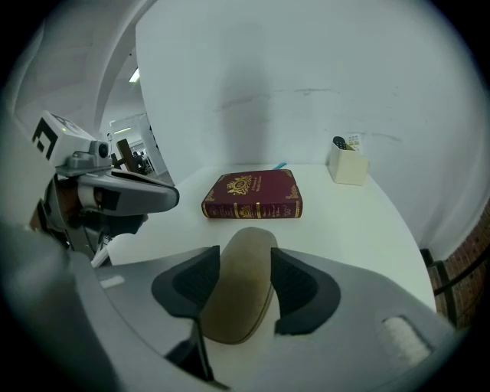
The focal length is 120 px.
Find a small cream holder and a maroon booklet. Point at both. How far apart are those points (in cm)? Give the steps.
Small cream holder: pixel (347, 165), depth ≈ 25.6 cm
Maroon booklet: pixel (266, 194), depth ≈ 24.8 cm
Difference in the image plane ≈ 25.4 cm
Depth difference = 25.6 − 24.8 = 0.8 cm
Total distance = √(difference in the image plane² + depth difference²) = √(25.4² + 0.8²) = 25.4 cm
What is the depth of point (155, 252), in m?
0.21
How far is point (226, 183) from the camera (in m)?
0.32
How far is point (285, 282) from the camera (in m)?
0.07
